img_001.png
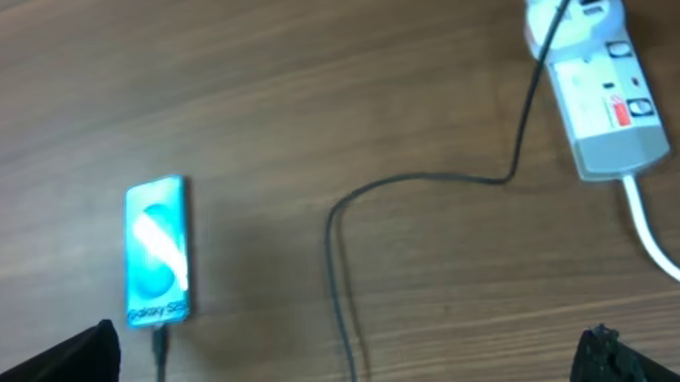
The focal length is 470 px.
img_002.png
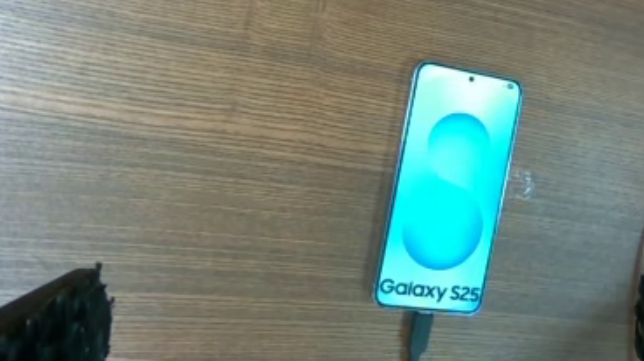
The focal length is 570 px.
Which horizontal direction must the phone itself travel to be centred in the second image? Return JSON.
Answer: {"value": "left"}
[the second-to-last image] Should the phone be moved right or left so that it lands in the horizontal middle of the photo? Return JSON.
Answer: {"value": "right"}
